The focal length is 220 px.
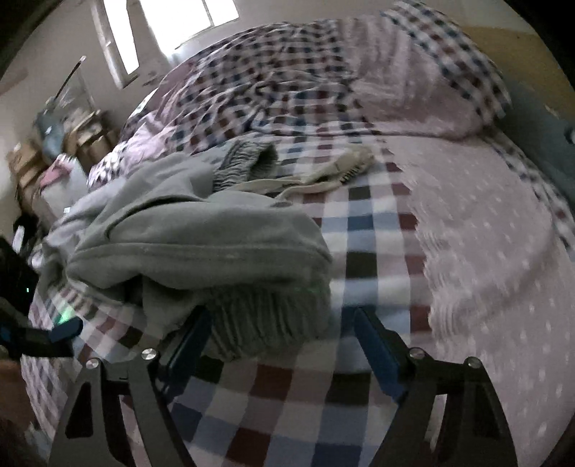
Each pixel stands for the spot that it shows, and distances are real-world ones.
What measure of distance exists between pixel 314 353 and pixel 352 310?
3.9 cm

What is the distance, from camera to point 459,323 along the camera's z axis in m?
0.107

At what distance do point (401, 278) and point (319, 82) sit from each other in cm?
52.0

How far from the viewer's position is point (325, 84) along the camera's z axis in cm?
41.0

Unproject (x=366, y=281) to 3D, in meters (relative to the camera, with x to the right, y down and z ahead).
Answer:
(0.061, 0.024, 0.155)

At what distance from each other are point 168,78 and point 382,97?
2.546 ft

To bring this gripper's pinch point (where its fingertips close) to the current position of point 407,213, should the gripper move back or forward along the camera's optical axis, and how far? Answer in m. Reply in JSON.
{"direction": "forward", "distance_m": 0.058}

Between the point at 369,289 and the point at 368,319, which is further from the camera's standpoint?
the point at 369,289

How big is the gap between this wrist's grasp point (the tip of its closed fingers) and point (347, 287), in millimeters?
53

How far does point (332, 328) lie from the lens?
0.138m

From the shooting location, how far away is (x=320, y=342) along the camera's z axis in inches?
5.25

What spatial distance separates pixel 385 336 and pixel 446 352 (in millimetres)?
67

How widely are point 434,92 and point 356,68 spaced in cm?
23.8

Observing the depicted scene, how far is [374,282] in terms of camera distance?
152mm

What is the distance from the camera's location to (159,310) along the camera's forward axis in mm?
111

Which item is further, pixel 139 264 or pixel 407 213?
pixel 407 213

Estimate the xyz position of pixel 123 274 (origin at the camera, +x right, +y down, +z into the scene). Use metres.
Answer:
(-0.085, 0.014, 0.093)

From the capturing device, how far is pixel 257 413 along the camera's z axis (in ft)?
0.350

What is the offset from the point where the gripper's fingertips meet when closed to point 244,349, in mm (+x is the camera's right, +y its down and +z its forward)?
(-27, 29, 2)

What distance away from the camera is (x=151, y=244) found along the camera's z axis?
8.9 centimetres

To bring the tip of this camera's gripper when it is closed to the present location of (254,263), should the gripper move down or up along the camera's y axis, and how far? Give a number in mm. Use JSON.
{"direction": "up", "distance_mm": 31}

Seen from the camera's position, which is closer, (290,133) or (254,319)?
(254,319)

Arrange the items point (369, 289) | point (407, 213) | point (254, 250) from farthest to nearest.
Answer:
point (407, 213) → point (369, 289) → point (254, 250)

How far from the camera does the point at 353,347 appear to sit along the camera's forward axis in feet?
0.408

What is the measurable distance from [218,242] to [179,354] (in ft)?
0.157

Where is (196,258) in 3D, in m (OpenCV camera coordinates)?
(-0.037, 0.004, 0.088)

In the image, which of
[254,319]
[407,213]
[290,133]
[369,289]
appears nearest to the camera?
[254,319]
